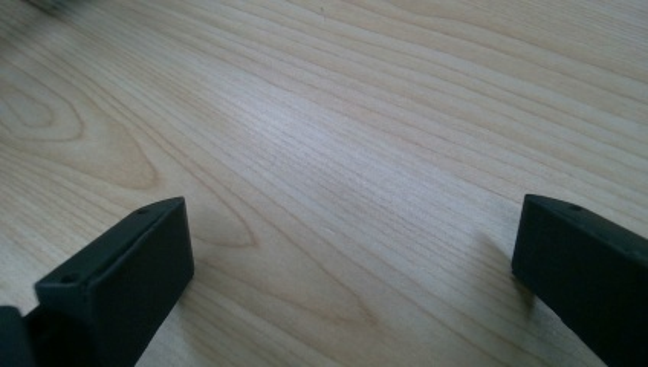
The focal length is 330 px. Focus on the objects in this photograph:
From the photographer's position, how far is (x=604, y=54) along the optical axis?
5.45 inches

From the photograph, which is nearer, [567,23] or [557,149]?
[557,149]

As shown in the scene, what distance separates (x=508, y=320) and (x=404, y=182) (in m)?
0.052

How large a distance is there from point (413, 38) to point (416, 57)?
1.1cm

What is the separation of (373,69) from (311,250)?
0.081m

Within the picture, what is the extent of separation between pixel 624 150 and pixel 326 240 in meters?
0.111

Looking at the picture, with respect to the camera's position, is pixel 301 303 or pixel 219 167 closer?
pixel 301 303

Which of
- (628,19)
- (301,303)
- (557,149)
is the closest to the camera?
(301,303)

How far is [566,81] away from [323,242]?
0.386 ft

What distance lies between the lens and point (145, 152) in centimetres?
12.6

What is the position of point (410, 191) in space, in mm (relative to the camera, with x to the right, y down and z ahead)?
(30, 3, 115)

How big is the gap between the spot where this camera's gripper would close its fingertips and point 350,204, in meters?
0.001

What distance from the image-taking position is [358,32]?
0.149 m

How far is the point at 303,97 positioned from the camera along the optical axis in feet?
0.440

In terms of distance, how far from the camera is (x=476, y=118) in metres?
0.127

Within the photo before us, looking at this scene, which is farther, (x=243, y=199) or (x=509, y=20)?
(x=509, y=20)

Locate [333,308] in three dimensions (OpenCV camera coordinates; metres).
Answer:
(0.003, 0.037, 0.098)

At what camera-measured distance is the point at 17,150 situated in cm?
12.7

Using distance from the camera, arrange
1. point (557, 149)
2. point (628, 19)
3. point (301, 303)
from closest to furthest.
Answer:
point (301, 303), point (557, 149), point (628, 19)

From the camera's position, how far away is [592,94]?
129 mm

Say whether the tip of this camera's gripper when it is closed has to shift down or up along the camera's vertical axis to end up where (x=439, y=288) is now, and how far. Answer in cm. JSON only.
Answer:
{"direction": "down", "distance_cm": 2.5}

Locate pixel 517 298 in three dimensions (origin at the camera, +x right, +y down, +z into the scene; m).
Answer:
(0.058, 0.035, 0.099)

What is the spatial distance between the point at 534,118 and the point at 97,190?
0.539 ft

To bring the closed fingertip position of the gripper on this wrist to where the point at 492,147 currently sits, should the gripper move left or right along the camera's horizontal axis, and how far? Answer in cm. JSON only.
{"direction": "right", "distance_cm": 5.3}

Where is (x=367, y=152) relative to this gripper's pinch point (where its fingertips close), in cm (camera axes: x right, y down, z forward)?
(0.7, -1.8, 1.0)

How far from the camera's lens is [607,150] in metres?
0.118

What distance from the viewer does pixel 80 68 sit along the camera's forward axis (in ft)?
0.480
